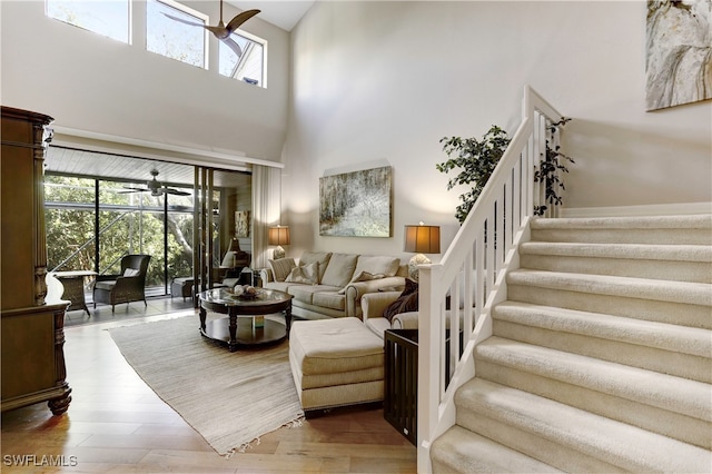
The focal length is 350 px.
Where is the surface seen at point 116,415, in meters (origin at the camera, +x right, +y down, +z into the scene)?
(-1.65, 1.23, 2.41)

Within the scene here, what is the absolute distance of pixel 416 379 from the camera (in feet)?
6.82

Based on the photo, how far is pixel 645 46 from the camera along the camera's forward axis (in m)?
2.89

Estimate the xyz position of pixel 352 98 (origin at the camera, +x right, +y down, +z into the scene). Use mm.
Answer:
(-62, -2213, 5586)

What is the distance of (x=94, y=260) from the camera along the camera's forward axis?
6.45 m

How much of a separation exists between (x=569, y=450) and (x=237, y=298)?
3.34 meters

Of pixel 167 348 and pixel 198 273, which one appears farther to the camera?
pixel 198 273

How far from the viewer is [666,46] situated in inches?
110

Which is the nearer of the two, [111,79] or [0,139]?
[0,139]

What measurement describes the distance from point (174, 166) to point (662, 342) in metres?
6.55

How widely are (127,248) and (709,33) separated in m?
8.56

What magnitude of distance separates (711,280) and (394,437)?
6.32 feet

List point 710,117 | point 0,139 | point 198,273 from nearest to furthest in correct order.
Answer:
point 0,139
point 710,117
point 198,273

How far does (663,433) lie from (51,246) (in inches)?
321

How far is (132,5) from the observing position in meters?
4.88

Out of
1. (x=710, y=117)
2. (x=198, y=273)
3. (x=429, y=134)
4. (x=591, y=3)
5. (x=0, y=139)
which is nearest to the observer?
(x=0, y=139)

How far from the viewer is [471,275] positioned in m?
1.99

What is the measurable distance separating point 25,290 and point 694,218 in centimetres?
413

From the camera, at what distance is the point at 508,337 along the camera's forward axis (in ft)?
6.95

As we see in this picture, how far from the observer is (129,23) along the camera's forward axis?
4855 millimetres

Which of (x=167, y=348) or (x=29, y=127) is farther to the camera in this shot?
(x=167, y=348)

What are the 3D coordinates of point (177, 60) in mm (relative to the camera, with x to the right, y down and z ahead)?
(-2697, -2663, 5281)

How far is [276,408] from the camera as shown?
2.53 meters
